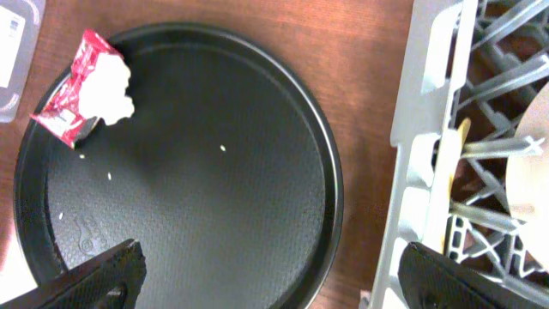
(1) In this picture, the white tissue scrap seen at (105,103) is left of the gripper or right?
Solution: left
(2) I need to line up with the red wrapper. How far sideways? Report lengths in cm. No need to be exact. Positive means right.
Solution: -24
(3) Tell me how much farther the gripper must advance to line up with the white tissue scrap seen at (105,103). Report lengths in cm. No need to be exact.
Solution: 21
